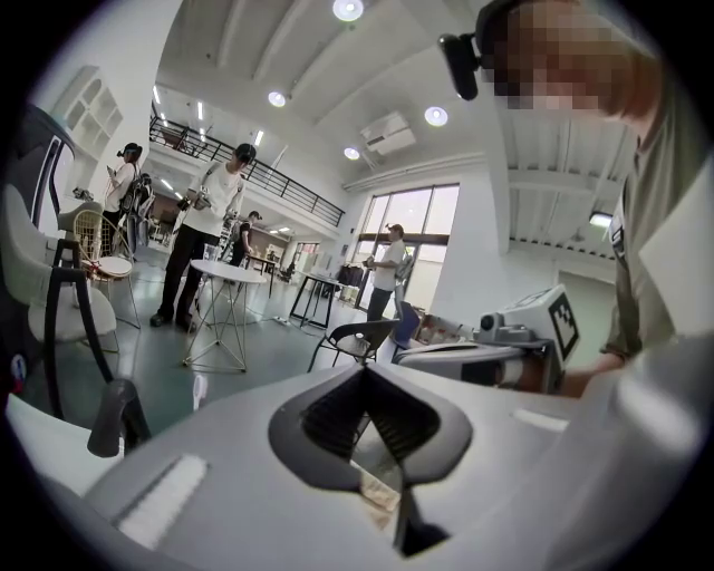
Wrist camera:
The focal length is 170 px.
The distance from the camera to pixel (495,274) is 274 cm.
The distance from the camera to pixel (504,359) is 10 cm.
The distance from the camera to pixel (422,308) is 399 cm.
